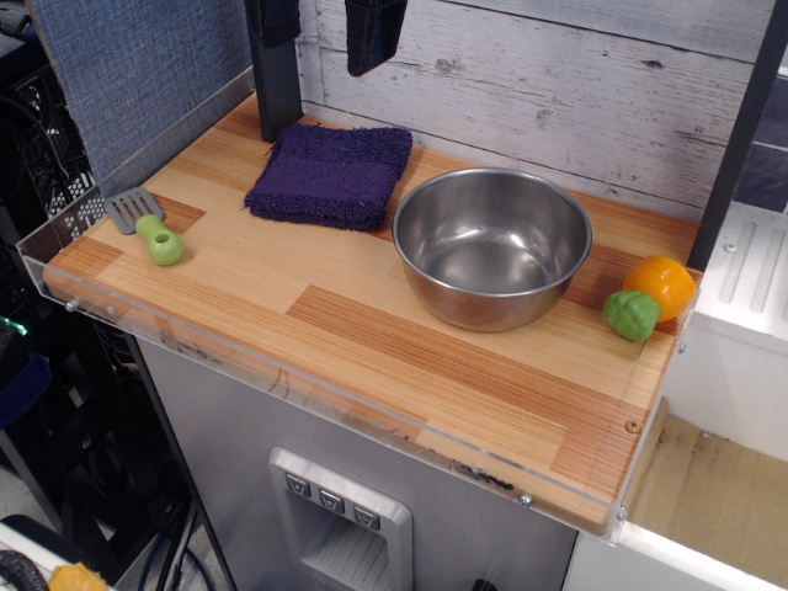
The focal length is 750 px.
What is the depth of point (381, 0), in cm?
31.0
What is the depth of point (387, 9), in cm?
33.1
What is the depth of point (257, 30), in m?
0.354
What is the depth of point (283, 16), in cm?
36.1
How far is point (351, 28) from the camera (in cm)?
32.0
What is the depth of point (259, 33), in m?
0.355
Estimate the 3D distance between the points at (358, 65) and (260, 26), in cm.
5.8
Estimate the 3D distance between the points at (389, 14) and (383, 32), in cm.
0.8
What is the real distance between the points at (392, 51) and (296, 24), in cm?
6.0
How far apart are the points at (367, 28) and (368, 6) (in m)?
0.010
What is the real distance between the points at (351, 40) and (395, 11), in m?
0.025
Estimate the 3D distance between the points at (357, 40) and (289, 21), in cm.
6.2
